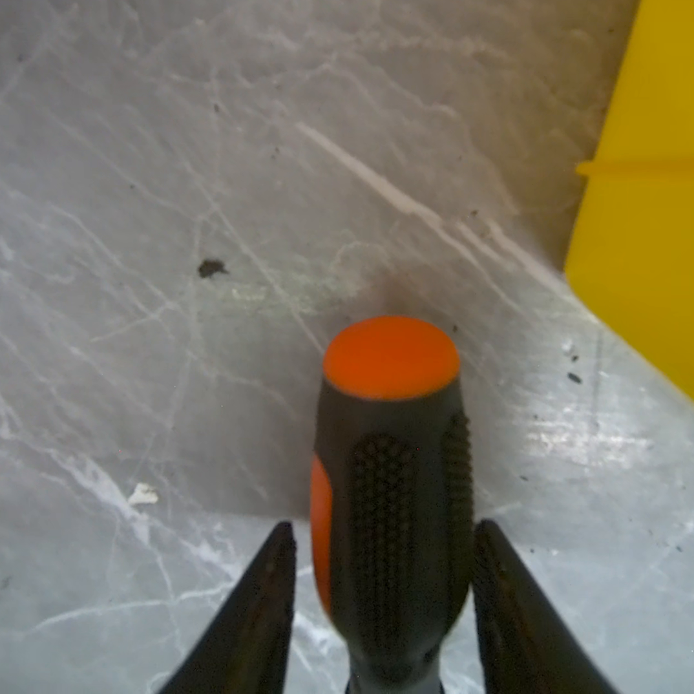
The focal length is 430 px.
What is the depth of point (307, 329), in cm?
9.4
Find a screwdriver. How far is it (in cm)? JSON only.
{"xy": [391, 463], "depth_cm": 6.5}
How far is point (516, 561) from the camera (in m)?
0.081
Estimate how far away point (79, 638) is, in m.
0.122
